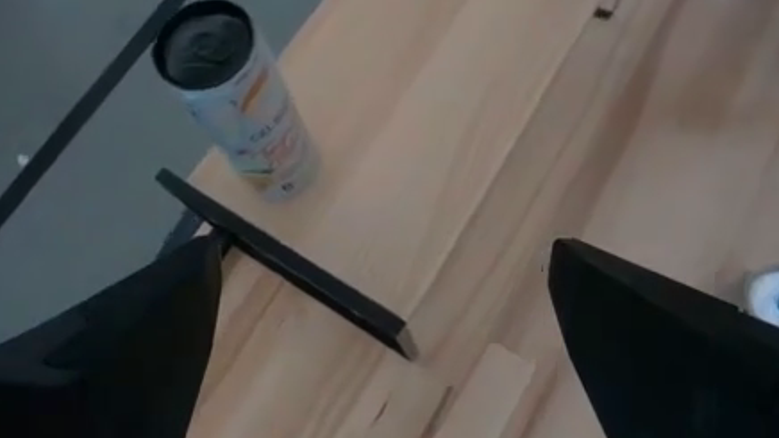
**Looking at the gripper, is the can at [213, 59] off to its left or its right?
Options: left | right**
left

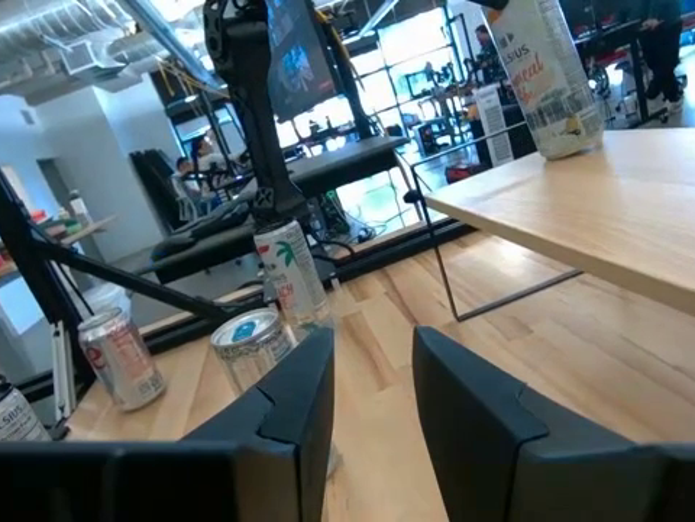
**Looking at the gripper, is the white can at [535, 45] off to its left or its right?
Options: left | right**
right

